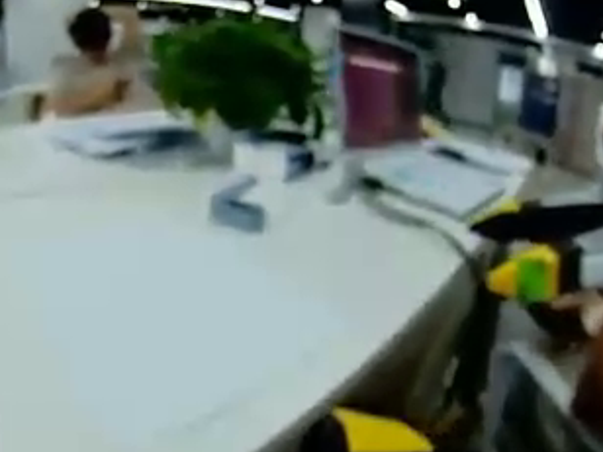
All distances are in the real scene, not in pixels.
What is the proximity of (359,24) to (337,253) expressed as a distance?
5.746 ft

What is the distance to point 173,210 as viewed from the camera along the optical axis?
1.665 feet

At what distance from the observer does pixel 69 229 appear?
41.3cm

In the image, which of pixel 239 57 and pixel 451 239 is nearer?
pixel 451 239

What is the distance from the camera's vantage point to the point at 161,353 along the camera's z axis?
0.854 ft

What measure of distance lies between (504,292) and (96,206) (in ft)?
1.53

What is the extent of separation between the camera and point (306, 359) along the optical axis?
0.28m

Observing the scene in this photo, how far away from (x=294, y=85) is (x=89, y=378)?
61.1cm

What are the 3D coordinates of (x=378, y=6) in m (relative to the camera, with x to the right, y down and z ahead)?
(0.434, -1.005, 1.770)

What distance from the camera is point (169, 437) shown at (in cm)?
19.8

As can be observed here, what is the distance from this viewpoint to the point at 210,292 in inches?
13.49

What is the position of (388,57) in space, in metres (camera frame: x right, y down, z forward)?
(0.203, -0.345, 0.825)

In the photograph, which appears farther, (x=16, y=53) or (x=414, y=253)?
(x=16, y=53)

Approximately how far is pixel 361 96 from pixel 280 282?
493 mm

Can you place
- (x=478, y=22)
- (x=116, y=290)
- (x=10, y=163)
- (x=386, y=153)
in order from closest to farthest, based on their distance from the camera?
(x=116, y=290), (x=10, y=163), (x=386, y=153), (x=478, y=22)

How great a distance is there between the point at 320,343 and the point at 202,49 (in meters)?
0.54

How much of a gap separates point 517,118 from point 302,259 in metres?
6.07

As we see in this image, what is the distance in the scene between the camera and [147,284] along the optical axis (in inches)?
13.31

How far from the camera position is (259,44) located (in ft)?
2.17

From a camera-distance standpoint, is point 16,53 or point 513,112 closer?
point 16,53

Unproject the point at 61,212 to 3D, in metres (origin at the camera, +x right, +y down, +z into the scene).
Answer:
(-0.295, -0.018, 0.456)

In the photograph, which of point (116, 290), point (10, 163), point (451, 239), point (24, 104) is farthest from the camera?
point (24, 104)

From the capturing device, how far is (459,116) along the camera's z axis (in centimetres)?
585.7
